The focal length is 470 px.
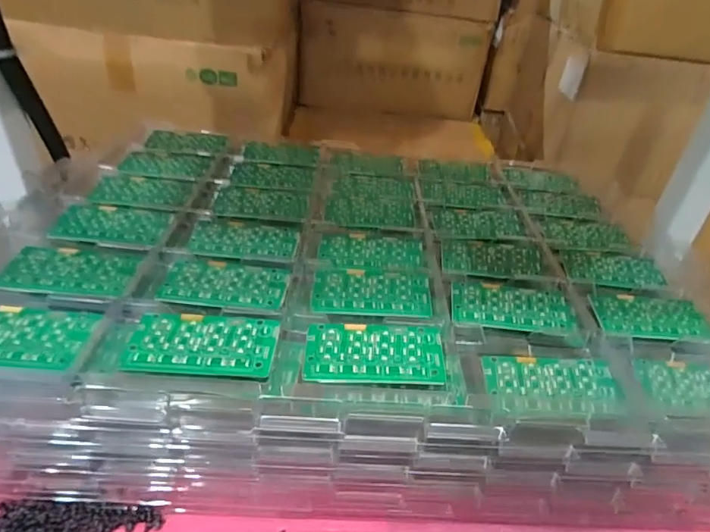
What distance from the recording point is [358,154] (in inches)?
24.35

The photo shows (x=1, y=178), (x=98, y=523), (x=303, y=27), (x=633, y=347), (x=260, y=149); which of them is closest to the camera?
(x=98, y=523)

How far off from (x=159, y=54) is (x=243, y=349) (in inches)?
28.25

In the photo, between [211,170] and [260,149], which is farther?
[260,149]

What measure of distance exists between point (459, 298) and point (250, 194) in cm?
24.9

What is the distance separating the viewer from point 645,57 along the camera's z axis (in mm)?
798

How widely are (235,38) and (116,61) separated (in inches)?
8.21

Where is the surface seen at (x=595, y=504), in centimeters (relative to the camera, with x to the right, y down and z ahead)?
(17.0, 16.9, 32.3)

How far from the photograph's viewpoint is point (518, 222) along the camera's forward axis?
49.9 centimetres

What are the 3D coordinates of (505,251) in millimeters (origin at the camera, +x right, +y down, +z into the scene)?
(146, -14, 447)

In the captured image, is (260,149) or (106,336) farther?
(260,149)

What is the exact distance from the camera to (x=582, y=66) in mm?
897

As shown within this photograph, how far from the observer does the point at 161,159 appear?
54.7 centimetres

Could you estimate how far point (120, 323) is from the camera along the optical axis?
33.9 centimetres

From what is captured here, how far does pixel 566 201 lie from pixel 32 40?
851mm

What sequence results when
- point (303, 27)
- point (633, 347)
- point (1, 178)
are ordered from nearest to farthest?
point (633, 347) → point (1, 178) → point (303, 27)

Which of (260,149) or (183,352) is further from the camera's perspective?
(260,149)

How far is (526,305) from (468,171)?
0.285 metres

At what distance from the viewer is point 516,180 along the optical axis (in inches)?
23.71

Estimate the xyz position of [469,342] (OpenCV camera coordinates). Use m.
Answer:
(0.086, 0.057, 0.349)

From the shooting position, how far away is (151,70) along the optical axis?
2.813 feet

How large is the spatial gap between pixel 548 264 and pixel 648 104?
619 mm

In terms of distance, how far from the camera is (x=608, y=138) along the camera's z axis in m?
0.921
